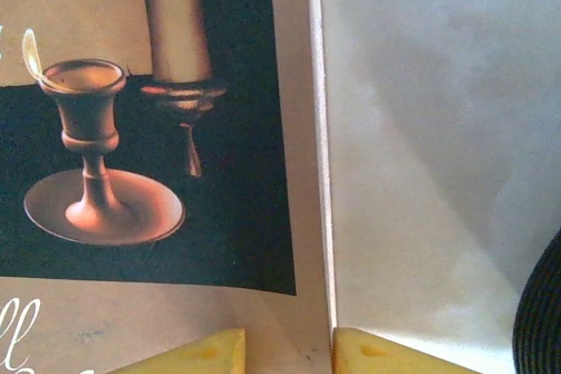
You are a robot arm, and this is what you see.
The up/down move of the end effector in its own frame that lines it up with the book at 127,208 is 30 millimetres up.
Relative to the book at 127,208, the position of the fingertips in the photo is lower.
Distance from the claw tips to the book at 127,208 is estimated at 45 millimetres.
